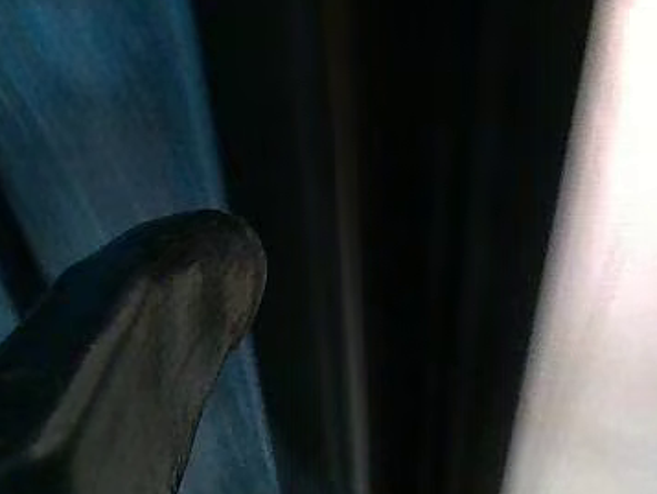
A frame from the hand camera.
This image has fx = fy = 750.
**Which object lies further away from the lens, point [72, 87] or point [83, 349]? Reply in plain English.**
Probably point [72, 87].

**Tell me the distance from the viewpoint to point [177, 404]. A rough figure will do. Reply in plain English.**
Point [177, 404] sits about 8 cm away.

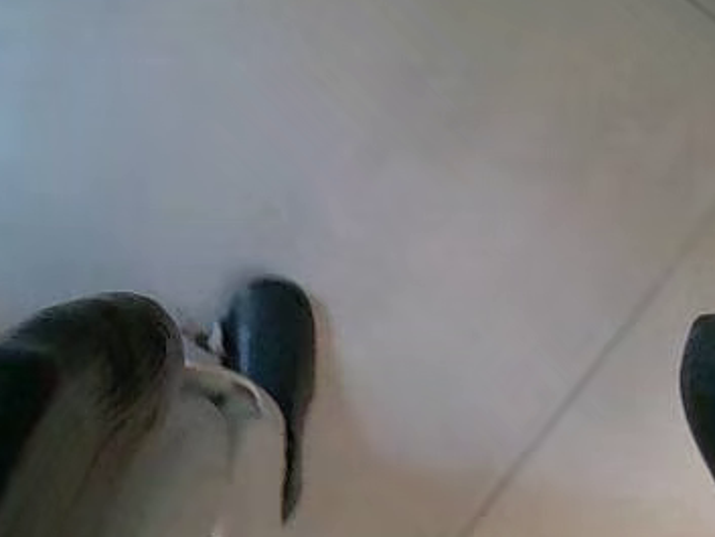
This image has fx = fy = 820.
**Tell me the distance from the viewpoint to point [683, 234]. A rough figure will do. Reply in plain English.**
Point [683, 234] sits about 63 cm away.

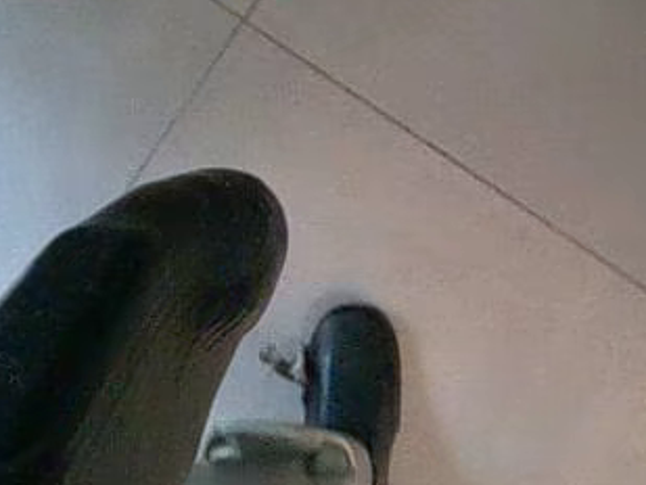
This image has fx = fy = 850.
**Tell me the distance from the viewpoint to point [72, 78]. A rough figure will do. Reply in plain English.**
Point [72, 78] sits about 68 cm away.

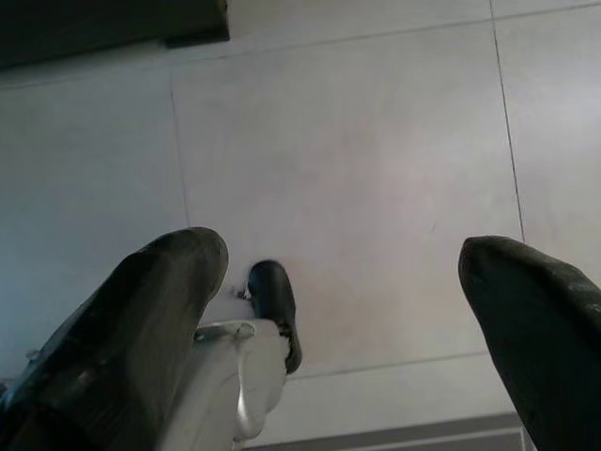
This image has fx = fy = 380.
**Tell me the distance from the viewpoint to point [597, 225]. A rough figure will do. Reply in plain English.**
Point [597, 225] sits about 62 cm away.

